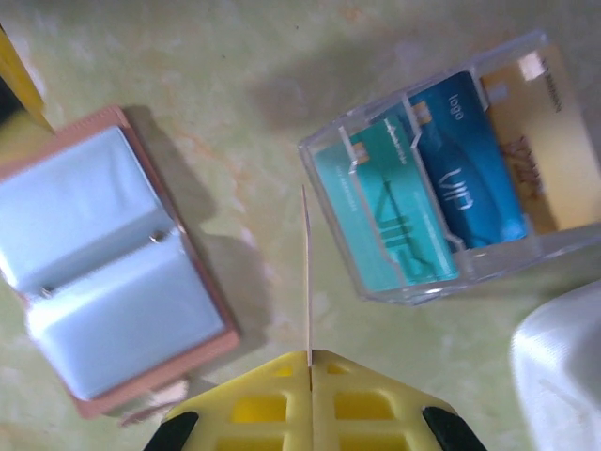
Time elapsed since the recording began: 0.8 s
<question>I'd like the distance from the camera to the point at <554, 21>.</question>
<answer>0.230 m</answer>
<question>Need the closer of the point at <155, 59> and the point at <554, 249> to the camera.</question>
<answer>the point at <554, 249></answer>
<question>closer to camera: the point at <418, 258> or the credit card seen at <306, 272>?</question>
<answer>the point at <418, 258></answer>
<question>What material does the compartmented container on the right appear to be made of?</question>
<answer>Clear plastic</answer>
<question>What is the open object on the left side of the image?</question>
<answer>A card holder wallet</answer>
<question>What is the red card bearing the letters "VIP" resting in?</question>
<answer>The VIP card is blue, not red; it rests in a transparent box</answer>
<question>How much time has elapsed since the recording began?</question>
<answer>The elapsed time since the recording began is 0.8 s.</answer>
